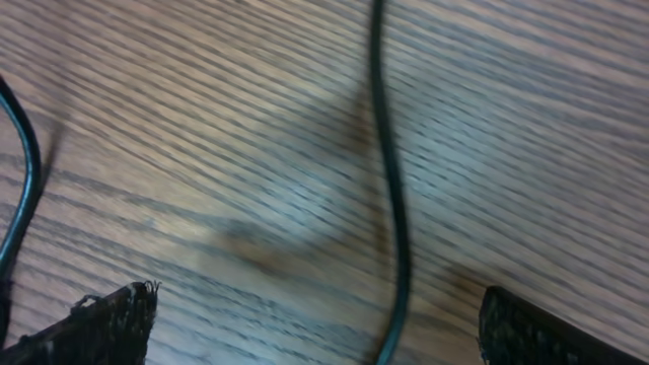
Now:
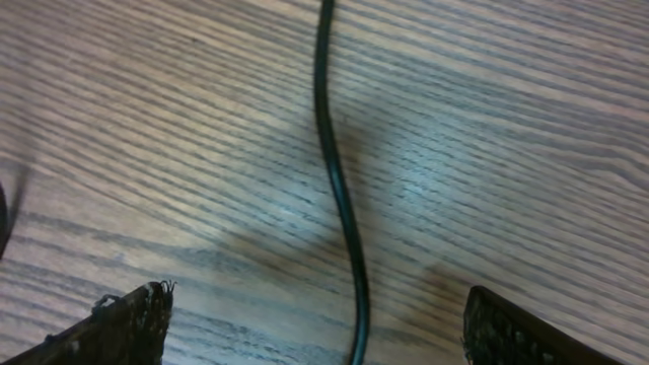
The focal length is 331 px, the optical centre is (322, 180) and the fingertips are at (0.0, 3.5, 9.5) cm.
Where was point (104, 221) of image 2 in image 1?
[137, 184]
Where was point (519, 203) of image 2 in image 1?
[573, 193]
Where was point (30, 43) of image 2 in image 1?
out of view
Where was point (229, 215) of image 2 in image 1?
[264, 186]
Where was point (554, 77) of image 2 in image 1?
[625, 59]
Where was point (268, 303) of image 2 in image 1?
[298, 279]
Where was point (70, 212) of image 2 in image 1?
[103, 173]
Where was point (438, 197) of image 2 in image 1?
[485, 181]
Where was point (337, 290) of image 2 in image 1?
[371, 270]
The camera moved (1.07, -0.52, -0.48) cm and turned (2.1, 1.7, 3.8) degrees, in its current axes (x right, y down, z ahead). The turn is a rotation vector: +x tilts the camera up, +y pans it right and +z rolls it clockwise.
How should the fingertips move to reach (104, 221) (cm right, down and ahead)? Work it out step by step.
In image 1: (137, 184)
Lens distortion: small
With the camera's turn undone = (137, 184) rotated by (-2.1, -1.7, -3.8) degrees = (125, 209)
Shift in x = 125 − 104 = 21 px
Pixels from centre = 125 − 322 = -197 px
Depth = (focal length × move right − pixels from centre × move ahead) ÷ shift = (331 × 1.07 − (-197) × (-0.48)) ÷ 21 = (354.17 − 94.56) ÷ 21 = 259.61 ÷ 21 = 12.4 cm
Right of the camera = (x − centre x) × depth ÷ focal length = (104 − 322) × 12.4 ÷ 331 = -8.2 cm
Down from the camera = (y − centre y) × depth ÷ focal length = (221 − 180) × 12.4 ÷ 331 = 1.5 cm
From the fingertips = (right, down, depth) − fingertips = (-8.2, 1.5, 12.4) − (0.0, 3.5, 9.5) = (-8.2, -2.0, 2.9) cm
Between the fingers? no
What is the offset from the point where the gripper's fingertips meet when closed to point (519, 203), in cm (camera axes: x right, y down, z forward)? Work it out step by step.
In image 1: (573, 193)
Lens distortion: small
With the camera's turn undone = (573, 193) rotated by (-2.1, -1.7, -3.8) degrees = (559, 189)
Shift in x = 559 − 519 = 40 px
Pixels from centre = 559 − 322 = 237 px
Depth = (focal length × move right − pixels from centre × move ahead) ÷ shift = (331 × 1.07 − 237 × (-0.48)) ÷ 40 = (354.17 − (-113.76)) ÷ 40 = 467.93 ÷ 40 = 11.7 cm
Right of the camera = (x − centre x) × depth ÷ focal length = (519 − 322) × 11.7 ÷ 331 = 7.0 cm
Down from the camera = (y − centre y) × depth ÷ focal length = (203 − 180) × 11.7 ÷ 331 = 0.8 cm
From the fingertips = (right, down, depth) − fingertips = (7.0, 0.8, 11.7) − (0.0, 3.5, 9.5) = (7.0, -2.7, 2.2) cm
Between the fingers? no
